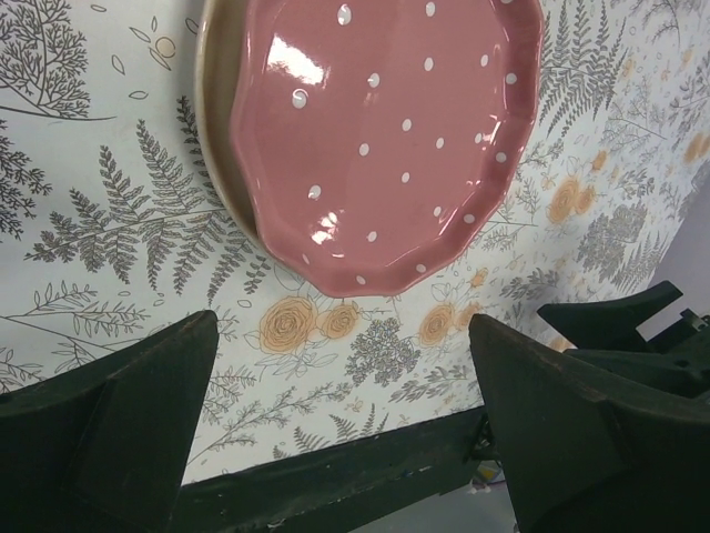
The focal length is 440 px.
What's the distance to the spot at pixel <348, 218> from the camera position? Answer in a sentence.
The picture puts the spot at pixel <348, 218> at a depth of 234 millimeters.
Estimate depth: the spot at pixel <343, 341>. Answer in a sentence.
The spot at pixel <343, 341> lies at roughly 303 millimeters from the camera.
How distant is the spot at pixel <374, 512> from the spot at pixel <234, 475>? Answer in a sentence.
Measured in 3D, the distance from the spot at pixel <234, 475> to the spot at pixel <374, 512> is 208 millimeters.
For this image, determine the depth of the spot at pixel <195, 509>. Answer in a sentence.
From where the picture was taken, the spot at pixel <195, 509> is about 288 millimeters away.
Which is closer to the camera if you compare the spot at pixel <363, 232> and the spot at pixel <374, 512>? Answer in a sentence.
Comparing the spot at pixel <363, 232> with the spot at pixel <374, 512>, the nearer to the camera is the spot at pixel <363, 232>.
Range to the spot at pixel <285, 393>? Answer in a sentence.
Seen from the camera, the spot at pixel <285, 393> lies at a depth of 291 millimeters.
How far off is the spot at pixel <234, 475> from whoever took this picture? Answer in a sentence.
The distance from the camera to the spot at pixel <234, 475> is 296 millimeters.
